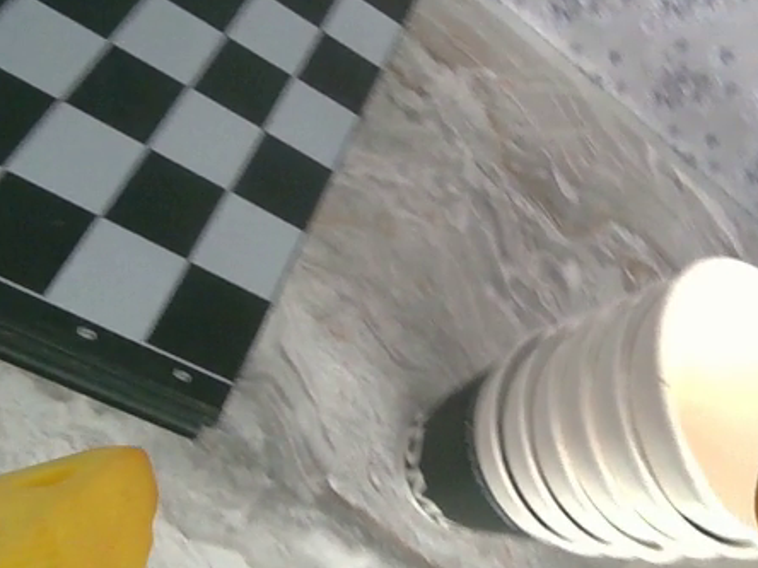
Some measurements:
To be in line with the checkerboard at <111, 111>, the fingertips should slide 0.153 metres left.
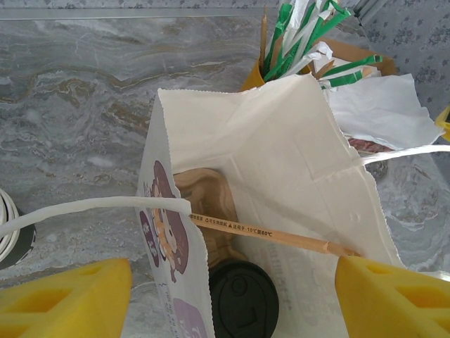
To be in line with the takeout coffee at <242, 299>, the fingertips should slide 0.011 metres right.
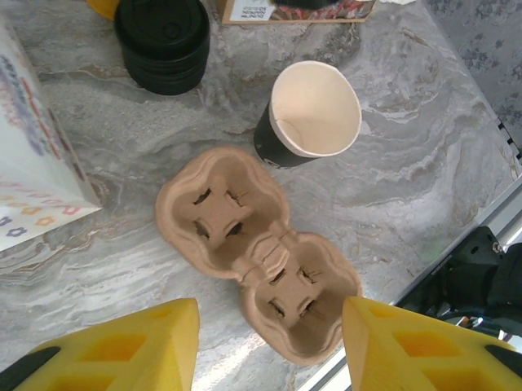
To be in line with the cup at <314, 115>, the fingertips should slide 0.048 metres right.
